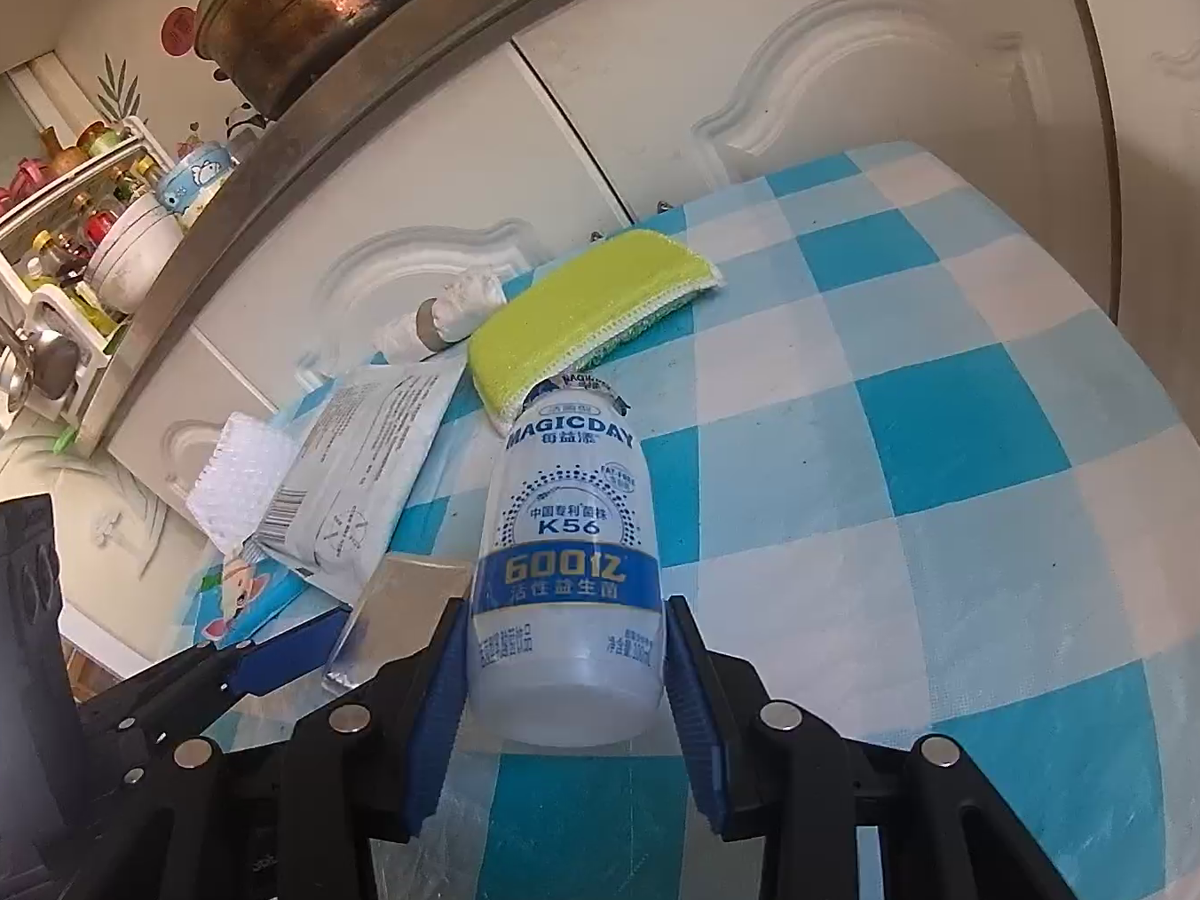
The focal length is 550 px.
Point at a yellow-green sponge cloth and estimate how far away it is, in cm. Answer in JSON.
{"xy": [606, 295], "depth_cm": 24.4}
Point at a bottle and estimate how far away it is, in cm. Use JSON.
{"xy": [567, 603], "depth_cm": 9.7}
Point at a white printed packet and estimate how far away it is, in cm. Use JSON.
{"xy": [330, 518], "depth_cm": 24.0}
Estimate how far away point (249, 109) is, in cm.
70.1
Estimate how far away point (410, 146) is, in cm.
31.9
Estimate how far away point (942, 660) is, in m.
0.098
